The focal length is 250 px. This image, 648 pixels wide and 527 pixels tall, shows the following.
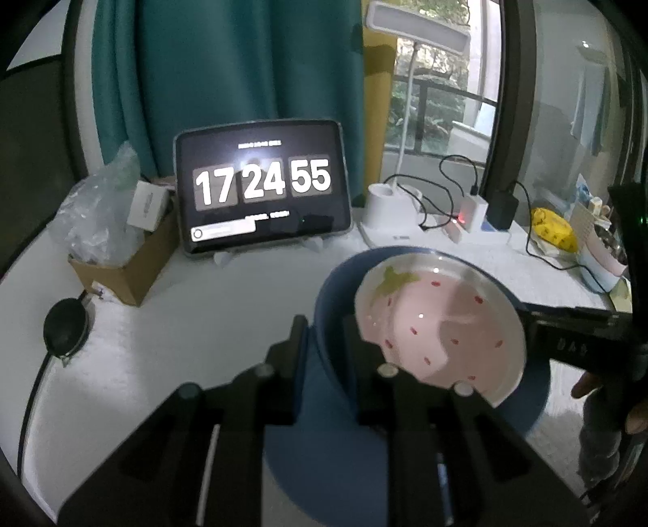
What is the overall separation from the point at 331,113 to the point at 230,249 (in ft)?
0.813

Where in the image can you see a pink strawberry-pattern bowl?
[446, 324]

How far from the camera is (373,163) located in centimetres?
38.3

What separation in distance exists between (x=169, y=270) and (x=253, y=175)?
177 mm

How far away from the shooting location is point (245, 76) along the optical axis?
28.1 cm

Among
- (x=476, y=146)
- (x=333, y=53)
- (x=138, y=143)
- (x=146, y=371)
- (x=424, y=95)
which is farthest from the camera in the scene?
(x=476, y=146)

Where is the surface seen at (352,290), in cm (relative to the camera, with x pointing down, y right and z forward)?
(1.8, 2.0, 15.3)

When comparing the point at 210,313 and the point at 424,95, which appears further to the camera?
the point at 424,95

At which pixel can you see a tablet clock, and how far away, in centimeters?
(263, 187), 32.3 centimeters

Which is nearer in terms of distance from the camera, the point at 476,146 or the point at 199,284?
the point at 199,284

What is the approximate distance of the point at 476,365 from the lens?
135 millimetres

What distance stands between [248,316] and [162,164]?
35.2 cm

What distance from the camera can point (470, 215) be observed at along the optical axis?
353mm

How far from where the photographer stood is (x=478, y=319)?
0.157 meters

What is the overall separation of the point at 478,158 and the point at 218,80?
0.596 metres

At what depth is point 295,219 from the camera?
342mm

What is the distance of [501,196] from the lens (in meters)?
0.351

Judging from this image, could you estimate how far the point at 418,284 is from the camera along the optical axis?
0.179 metres

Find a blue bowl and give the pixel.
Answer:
(328, 389)

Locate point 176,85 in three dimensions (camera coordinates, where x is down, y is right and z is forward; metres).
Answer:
(-0.274, -0.227, 0.265)

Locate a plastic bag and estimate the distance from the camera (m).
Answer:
(118,239), 0.205 m
